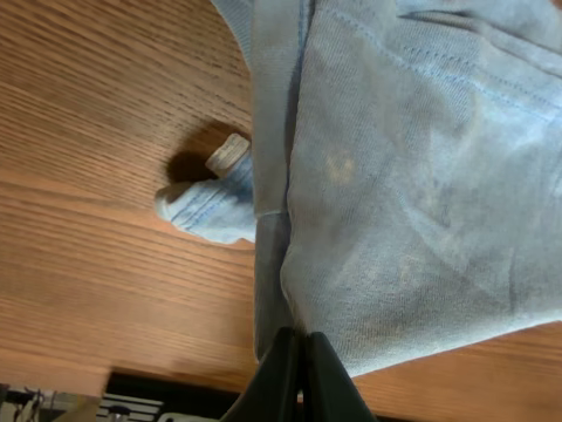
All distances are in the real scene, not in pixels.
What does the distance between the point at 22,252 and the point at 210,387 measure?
214mm

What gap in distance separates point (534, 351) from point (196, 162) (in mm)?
349

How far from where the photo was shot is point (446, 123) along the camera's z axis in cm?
18.0

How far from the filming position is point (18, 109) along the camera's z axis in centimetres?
18.4

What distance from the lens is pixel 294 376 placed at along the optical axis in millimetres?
71

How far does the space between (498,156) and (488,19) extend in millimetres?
72

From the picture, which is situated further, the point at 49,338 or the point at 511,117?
the point at 49,338

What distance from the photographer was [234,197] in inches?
7.74

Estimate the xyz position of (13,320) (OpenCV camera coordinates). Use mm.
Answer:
(-200, 82, 295)

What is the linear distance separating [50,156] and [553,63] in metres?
0.248

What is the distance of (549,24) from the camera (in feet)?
0.511

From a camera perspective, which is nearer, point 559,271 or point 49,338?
point 559,271

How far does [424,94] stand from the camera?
173 millimetres

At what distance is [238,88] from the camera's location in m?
0.176

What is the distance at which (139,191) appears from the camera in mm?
215

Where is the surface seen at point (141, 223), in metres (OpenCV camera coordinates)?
(-0.083, 0.007, 0.231)

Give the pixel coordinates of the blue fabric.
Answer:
(431, 176)

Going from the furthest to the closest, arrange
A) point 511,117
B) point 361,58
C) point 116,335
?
point 116,335
point 511,117
point 361,58
